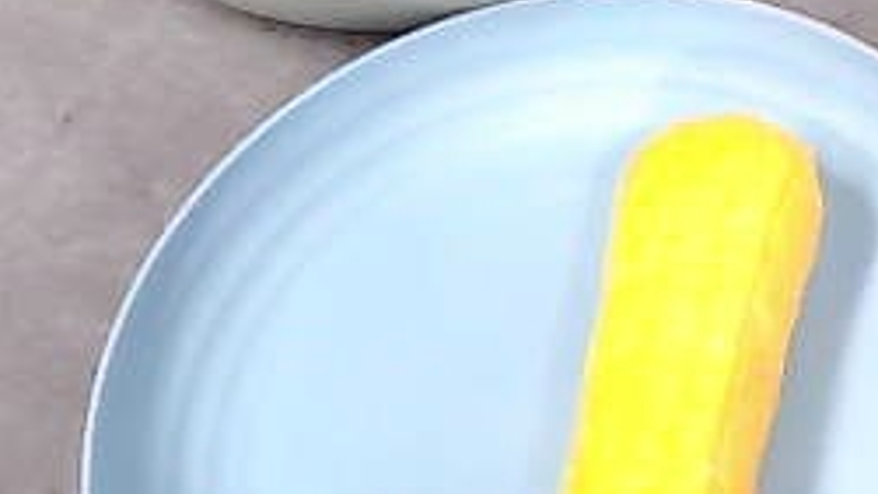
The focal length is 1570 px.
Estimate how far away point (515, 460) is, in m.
0.332
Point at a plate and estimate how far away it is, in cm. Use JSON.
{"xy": [344, 345], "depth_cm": 36.0}
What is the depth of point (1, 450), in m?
0.378
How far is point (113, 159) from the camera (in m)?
0.418
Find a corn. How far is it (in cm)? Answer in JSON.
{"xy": [718, 211], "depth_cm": 30.6}
